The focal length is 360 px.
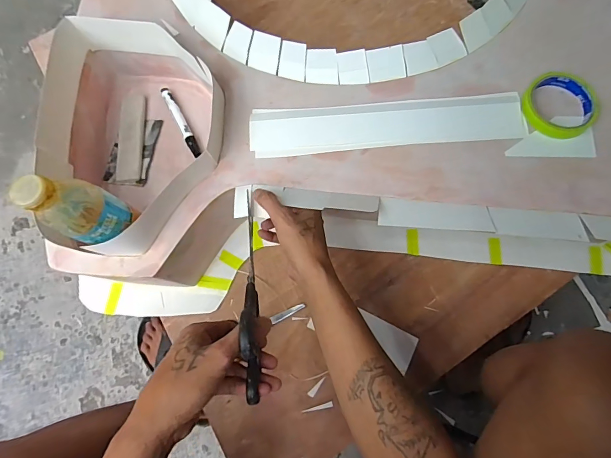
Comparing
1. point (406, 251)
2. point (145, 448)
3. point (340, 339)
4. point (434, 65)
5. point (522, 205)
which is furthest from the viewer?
point (406, 251)

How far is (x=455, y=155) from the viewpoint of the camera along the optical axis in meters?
0.447

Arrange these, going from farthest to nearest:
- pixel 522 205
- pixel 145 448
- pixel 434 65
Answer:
1. pixel 434 65
2. pixel 522 205
3. pixel 145 448

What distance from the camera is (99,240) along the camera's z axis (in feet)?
1.421

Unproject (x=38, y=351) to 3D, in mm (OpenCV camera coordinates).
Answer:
(-578, 266, 849)

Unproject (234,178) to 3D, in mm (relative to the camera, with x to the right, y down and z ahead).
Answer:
(-93, -68, 487)

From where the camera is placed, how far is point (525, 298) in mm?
518

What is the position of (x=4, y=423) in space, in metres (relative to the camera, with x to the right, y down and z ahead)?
(-0.612, 0.397, 0.810)

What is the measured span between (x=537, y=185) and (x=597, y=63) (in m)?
0.201

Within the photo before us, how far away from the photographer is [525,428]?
0.287 metres

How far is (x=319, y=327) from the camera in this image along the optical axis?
40.0cm

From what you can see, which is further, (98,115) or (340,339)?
(98,115)

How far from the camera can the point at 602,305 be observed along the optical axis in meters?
0.720

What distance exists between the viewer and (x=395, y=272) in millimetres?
558

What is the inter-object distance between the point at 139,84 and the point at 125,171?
16.5 centimetres

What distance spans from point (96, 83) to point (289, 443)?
24.50 inches

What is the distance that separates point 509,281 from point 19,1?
5.133 ft

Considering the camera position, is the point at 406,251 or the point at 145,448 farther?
the point at 406,251

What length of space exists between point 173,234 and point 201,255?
8.0cm

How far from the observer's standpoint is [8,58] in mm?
1078

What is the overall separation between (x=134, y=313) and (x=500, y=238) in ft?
1.898

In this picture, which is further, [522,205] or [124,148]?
[124,148]

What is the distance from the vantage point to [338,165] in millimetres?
479
